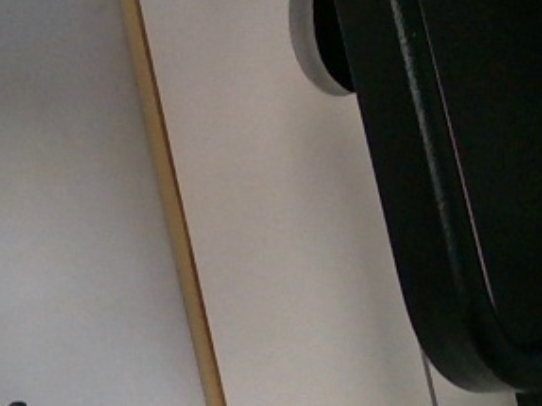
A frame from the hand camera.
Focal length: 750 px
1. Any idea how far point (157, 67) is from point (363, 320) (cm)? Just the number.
12.7
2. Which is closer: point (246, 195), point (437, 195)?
point (437, 195)
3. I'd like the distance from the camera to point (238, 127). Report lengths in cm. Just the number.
22.6
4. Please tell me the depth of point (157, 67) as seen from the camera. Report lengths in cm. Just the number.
26.6
